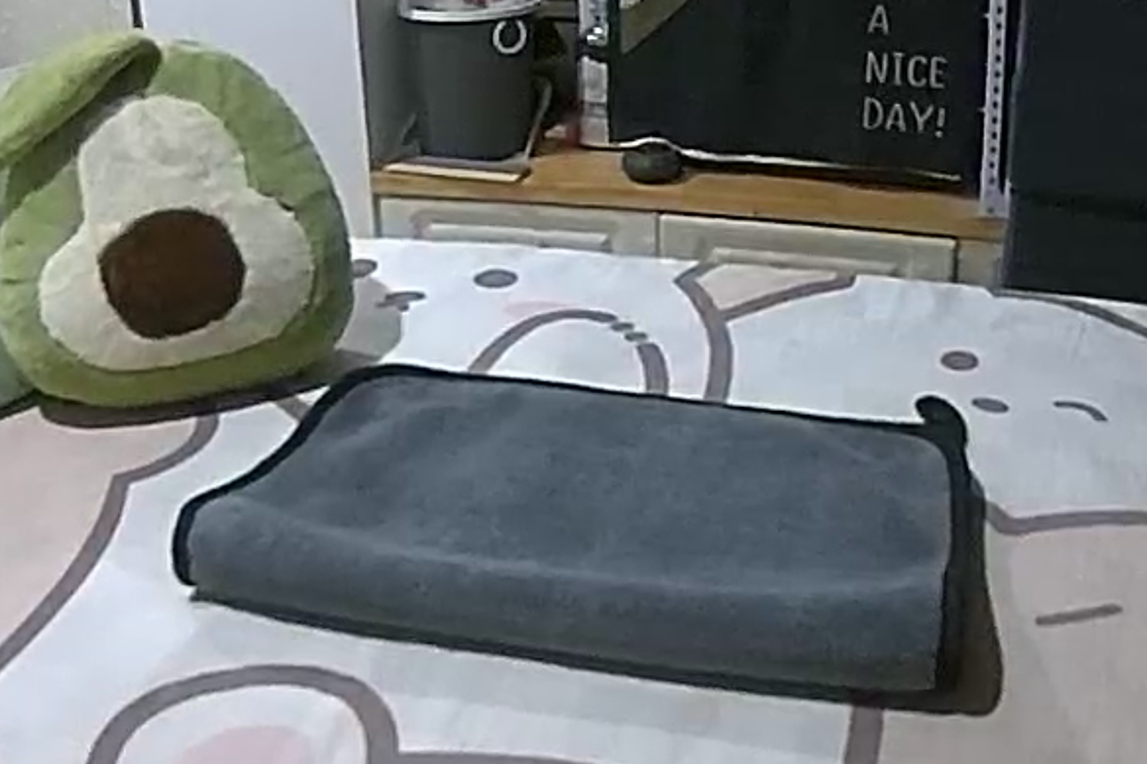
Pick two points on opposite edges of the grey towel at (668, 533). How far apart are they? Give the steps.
Actual span: about 30.1 cm
Opposite edges: (191, 504), (979, 553)
Apparent span = sqrt((979 - 191)^2 + (553 - 504)^2) = 790 px
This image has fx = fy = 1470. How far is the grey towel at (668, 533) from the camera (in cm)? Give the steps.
Depth = focal length * actual span / apparent span = 1470 * 30.1 / 790 = 56.0 cm
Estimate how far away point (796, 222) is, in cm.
226.6
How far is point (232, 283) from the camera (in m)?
0.660
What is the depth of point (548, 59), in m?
2.453
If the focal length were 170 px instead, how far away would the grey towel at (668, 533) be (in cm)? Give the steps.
Depth = focal length * actual span / apparent span = 170 * 30.1 / 790 = 6.5 cm
